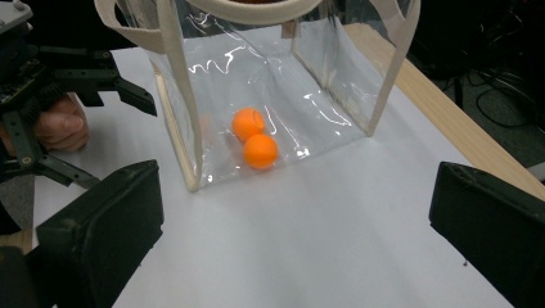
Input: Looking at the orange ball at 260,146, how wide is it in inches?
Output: about 1.5 in
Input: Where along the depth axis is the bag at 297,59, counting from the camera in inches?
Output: about 18.2 in
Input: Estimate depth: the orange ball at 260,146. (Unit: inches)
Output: about 12.2 in
